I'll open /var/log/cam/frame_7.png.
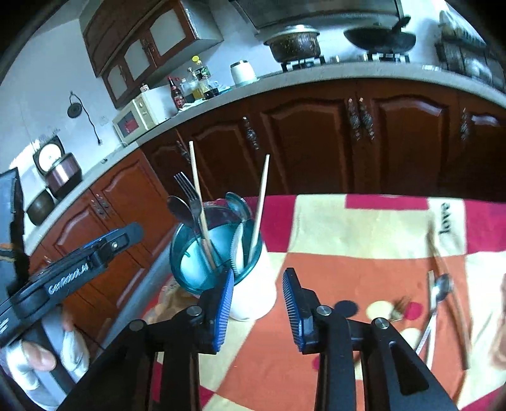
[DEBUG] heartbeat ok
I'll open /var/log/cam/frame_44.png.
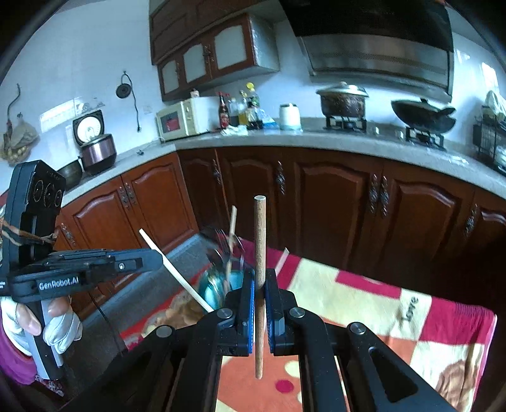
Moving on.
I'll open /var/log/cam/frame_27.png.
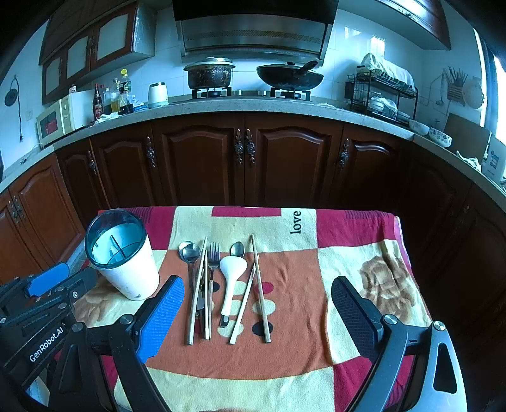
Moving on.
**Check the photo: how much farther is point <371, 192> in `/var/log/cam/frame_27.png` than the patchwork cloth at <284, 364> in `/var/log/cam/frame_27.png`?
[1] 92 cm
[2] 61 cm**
2

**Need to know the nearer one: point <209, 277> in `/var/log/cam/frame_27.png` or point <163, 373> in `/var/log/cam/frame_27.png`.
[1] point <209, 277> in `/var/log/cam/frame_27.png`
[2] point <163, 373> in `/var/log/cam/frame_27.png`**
2

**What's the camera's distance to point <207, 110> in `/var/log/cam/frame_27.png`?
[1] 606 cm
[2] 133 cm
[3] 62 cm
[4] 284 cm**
3

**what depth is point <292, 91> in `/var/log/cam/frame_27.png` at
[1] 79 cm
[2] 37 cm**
1

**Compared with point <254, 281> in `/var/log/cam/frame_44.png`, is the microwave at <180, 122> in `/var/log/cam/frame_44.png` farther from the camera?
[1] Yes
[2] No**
1

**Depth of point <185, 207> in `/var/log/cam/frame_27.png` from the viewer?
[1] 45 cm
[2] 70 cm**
1

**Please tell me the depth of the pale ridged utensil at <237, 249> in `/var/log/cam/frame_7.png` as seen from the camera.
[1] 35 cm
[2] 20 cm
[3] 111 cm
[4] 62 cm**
2

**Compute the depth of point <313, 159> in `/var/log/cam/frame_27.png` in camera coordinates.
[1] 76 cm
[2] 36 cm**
1

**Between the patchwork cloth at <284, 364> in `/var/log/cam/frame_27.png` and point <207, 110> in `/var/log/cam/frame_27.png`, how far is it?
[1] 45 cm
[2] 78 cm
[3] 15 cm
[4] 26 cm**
2

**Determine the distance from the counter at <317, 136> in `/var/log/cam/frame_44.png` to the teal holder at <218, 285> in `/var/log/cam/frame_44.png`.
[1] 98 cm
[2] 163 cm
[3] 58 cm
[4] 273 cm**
3

